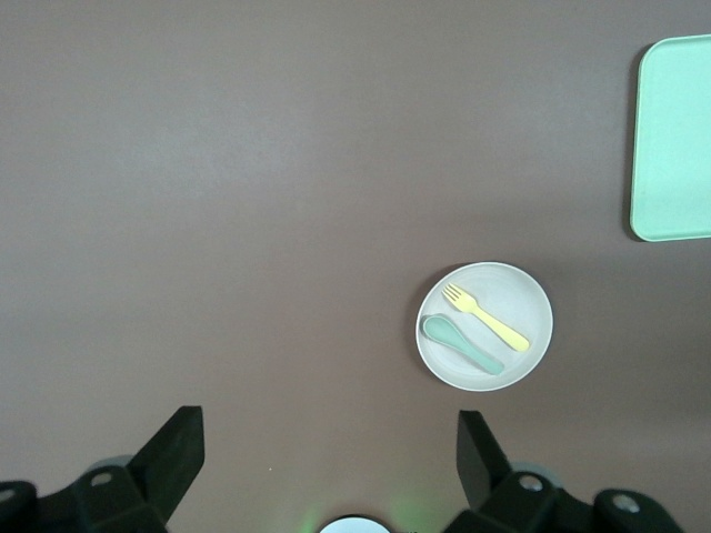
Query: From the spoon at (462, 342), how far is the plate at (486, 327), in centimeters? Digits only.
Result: 4.2
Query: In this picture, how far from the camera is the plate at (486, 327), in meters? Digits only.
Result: 0.646
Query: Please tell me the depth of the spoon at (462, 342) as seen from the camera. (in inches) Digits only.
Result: 25.5
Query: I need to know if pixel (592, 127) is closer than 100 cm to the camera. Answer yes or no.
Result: Yes.
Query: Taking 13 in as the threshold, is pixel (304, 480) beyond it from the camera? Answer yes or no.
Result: Yes.
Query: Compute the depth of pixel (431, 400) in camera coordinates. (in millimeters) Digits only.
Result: 676
